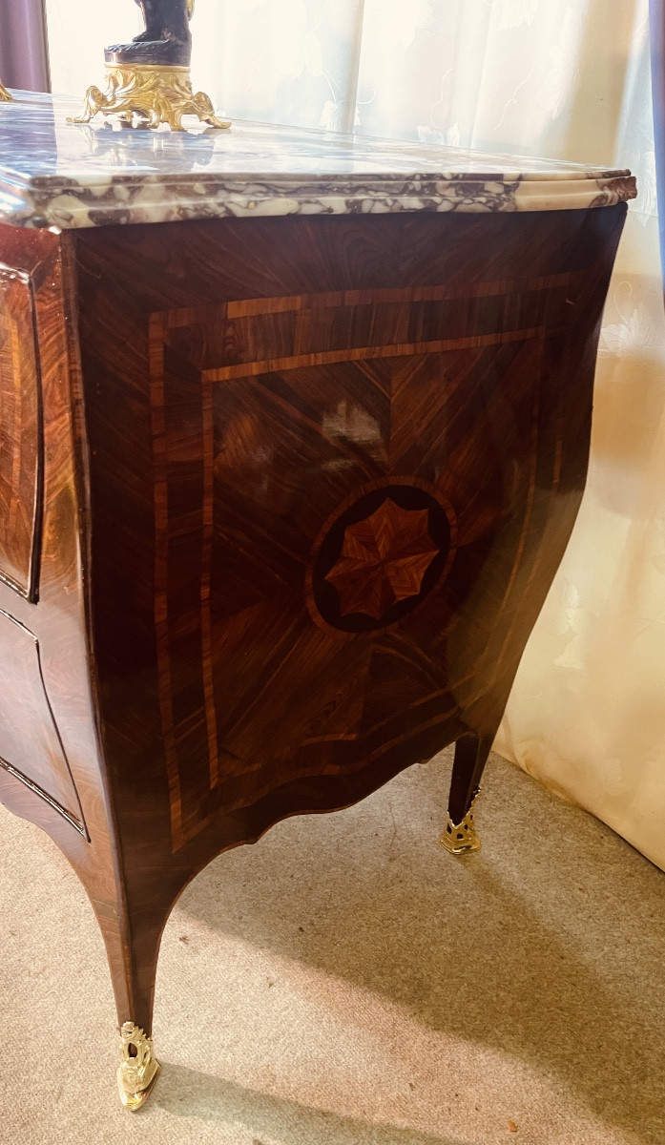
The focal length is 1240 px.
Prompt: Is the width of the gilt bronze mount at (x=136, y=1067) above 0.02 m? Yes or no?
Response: Yes

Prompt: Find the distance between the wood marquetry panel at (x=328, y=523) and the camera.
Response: Maybe 1.15 m.

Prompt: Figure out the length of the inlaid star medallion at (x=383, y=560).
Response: I'd guess 0.13 m.

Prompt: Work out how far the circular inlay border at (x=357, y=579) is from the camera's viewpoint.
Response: Approximately 1.21 m.

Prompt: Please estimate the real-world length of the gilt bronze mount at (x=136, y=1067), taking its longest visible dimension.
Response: Roughly 0.10 m.

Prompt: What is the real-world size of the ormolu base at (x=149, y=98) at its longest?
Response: Roughly 0.16 m at its longest.

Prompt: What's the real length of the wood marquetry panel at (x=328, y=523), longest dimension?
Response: 0.56 m or so.

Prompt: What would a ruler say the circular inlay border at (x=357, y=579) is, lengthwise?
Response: 0.17 m.

